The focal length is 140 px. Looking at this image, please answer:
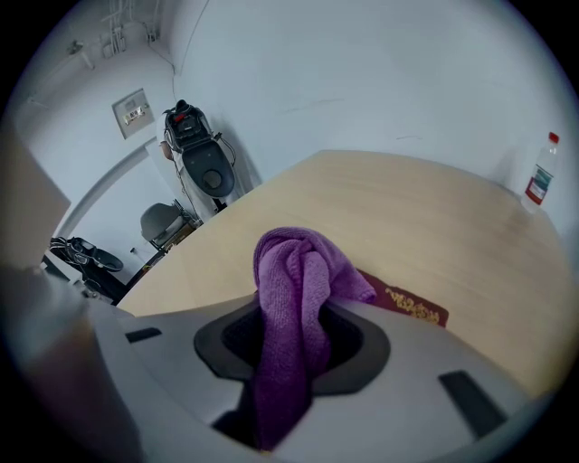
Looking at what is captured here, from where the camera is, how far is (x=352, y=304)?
76 millimetres

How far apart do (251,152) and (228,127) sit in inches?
14.12

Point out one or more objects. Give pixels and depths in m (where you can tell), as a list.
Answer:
- book (409, 310)
- cloth (293, 297): 0.083 m

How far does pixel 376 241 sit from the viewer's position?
0.183 m

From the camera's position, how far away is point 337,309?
0.071m

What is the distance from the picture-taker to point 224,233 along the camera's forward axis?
29.6 cm

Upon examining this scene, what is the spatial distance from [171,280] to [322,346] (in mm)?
324

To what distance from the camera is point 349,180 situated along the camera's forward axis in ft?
1.082

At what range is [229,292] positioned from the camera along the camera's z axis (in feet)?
0.599

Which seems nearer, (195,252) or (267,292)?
(267,292)

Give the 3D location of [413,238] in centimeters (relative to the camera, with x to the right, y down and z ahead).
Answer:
(18.6, 1.7, 16.6)

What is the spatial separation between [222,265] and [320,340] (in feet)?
0.706

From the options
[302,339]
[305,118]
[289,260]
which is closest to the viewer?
[302,339]

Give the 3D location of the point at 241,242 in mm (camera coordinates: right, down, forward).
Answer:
(-101, 31, 258)

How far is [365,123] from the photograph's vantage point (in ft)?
1.351

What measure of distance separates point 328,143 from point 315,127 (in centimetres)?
10.0

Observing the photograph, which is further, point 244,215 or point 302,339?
point 244,215

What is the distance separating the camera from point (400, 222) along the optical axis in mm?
195
